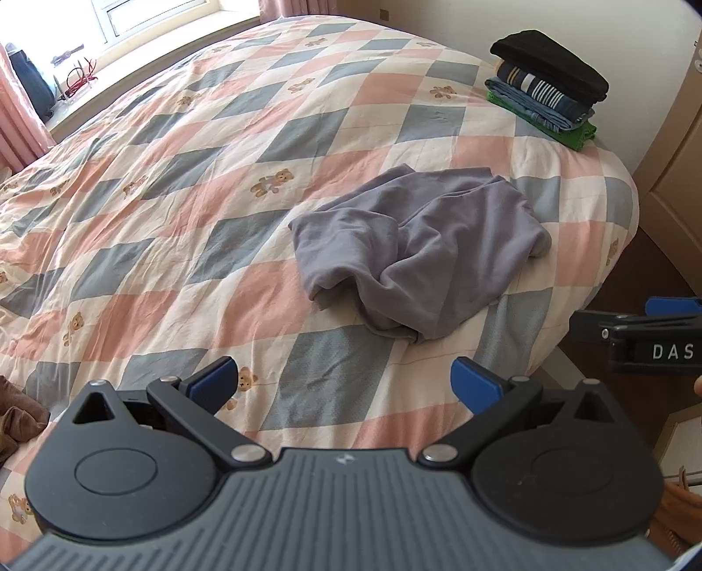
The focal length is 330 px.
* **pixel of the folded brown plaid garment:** Not in view.
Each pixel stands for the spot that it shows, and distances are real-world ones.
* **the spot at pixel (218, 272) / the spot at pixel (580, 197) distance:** 70.0 cm.
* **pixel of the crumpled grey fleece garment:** (420, 254)
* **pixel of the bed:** (184, 185)
